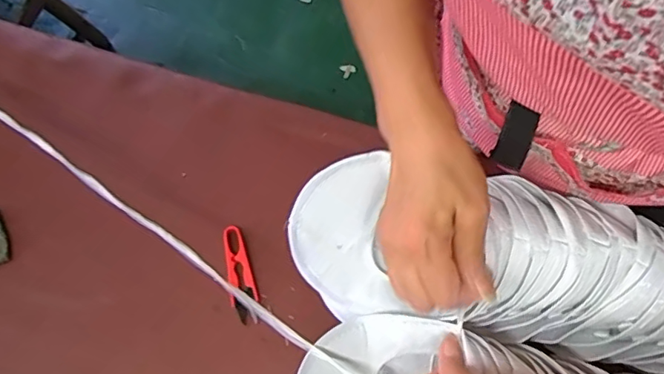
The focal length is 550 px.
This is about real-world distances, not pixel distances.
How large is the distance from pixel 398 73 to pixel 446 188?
8.3 centimetres

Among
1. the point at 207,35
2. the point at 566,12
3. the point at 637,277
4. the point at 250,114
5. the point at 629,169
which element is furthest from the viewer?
the point at 207,35

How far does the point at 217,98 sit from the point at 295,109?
3.50 inches

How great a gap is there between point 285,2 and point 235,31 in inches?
6.62

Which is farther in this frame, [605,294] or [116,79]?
[116,79]

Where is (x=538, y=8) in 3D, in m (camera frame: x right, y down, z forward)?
(0.079, -0.068, 0.209)

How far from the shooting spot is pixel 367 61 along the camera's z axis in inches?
15.45

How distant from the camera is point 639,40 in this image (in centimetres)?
17.8

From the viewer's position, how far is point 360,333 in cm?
43.7

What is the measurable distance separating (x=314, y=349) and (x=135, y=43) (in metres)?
1.428

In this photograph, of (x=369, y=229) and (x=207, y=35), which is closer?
(x=369, y=229)

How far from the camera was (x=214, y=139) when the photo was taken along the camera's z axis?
24.77 inches

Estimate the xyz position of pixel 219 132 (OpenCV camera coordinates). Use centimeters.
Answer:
(-12.4, -6.0, 63.4)

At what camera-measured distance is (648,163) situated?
381 millimetres

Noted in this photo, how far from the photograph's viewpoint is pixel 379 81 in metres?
0.386

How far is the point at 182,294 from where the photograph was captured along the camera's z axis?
1.887 feet

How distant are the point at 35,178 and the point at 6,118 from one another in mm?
82

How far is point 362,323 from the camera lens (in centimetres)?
44.1

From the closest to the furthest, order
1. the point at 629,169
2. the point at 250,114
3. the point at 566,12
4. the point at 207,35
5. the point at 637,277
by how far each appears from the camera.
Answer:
the point at 566,12, the point at 629,169, the point at 637,277, the point at 250,114, the point at 207,35

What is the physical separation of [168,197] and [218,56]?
110.9cm

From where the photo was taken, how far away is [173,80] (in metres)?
0.673

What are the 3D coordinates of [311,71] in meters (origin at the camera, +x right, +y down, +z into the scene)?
(-0.054, -0.318, 1.567)
